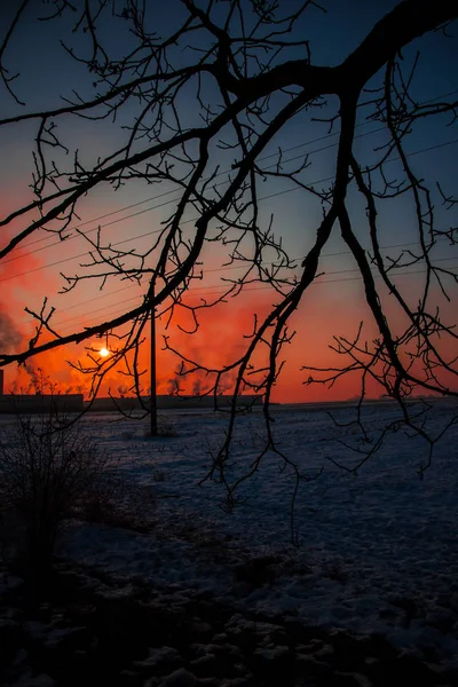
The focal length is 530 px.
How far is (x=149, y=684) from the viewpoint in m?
4.17

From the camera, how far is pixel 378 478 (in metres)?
12.5

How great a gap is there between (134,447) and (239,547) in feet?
43.3

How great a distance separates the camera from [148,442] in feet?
72.8

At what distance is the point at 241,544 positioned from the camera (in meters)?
7.88

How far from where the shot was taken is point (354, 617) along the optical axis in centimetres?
537

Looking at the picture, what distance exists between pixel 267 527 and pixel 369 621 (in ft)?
11.8

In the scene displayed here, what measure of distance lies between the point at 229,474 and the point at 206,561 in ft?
20.6

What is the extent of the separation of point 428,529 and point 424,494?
262 cm

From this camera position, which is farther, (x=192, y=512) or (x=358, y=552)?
(x=192, y=512)

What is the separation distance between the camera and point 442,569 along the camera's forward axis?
22.1 feet

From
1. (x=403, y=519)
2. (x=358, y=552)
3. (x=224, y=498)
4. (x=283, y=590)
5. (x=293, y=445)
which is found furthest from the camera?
(x=293, y=445)

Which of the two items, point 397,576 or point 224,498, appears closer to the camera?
point 397,576

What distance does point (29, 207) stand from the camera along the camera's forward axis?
8.93 feet

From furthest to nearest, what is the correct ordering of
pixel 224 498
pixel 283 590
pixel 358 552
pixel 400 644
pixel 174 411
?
pixel 174 411 > pixel 224 498 > pixel 358 552 > pixel 283 590 > pixel 400 644

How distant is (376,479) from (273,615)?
24.8 feet

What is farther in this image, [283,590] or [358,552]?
[358,552]

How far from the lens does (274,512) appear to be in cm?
971

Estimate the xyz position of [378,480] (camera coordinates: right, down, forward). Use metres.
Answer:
(3.47, 3.18, 12.30)

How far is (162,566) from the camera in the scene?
7016 mm

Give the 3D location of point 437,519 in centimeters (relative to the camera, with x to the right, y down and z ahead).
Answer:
(357, 300, 904)

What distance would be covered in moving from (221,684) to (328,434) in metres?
19.4

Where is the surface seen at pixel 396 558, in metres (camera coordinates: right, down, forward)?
(2.28, 2.92, 7.19)
